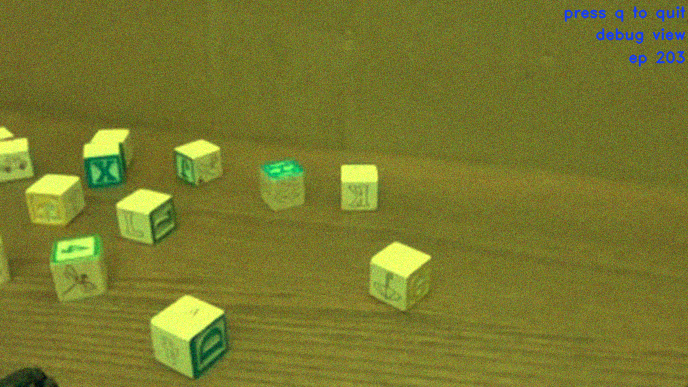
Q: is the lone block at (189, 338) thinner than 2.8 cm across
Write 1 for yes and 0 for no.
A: 0
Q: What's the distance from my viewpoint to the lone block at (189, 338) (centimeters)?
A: About 33.6 cm.
